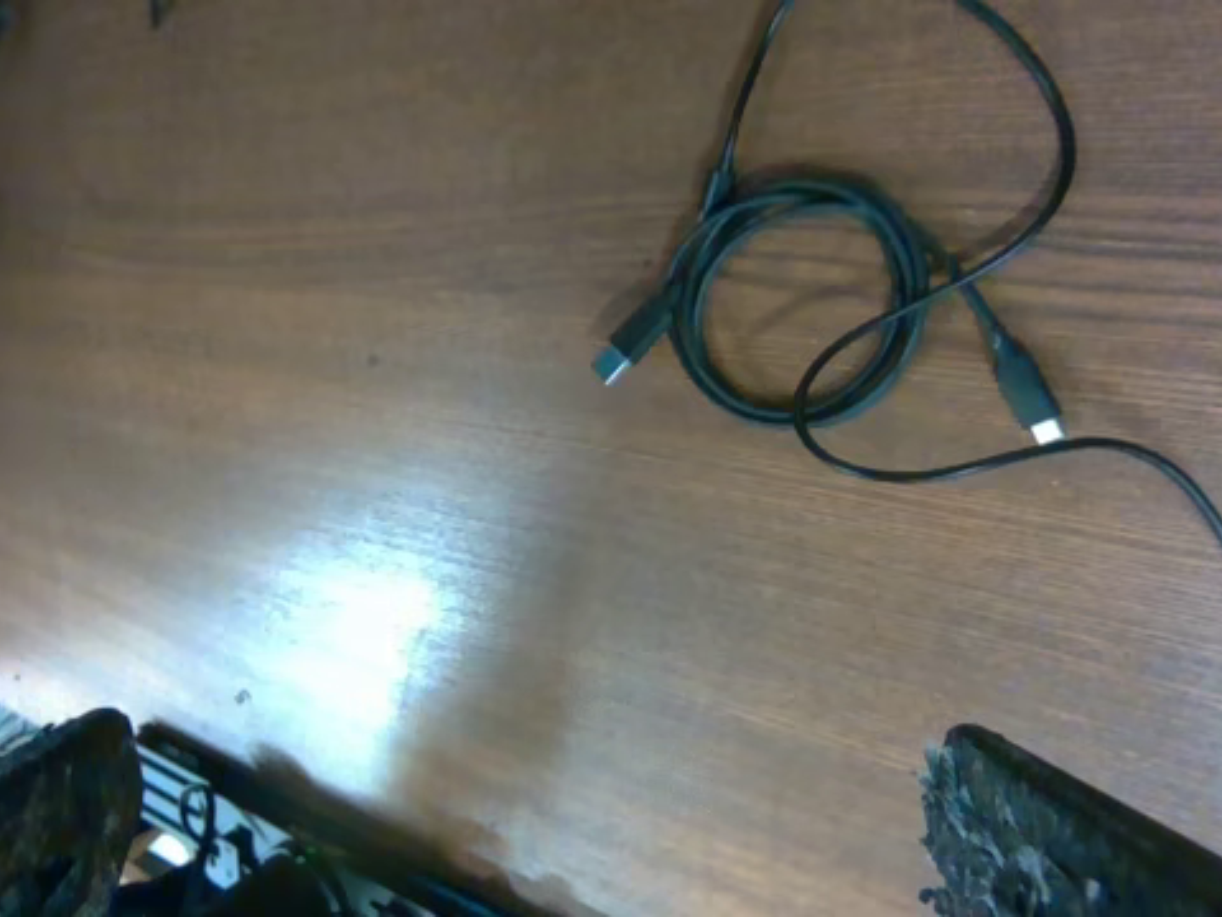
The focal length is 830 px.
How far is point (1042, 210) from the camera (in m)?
0.256
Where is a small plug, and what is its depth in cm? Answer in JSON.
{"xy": [1022, 383], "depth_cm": 26.2}
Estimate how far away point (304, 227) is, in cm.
42.5
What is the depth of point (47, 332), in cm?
57.2
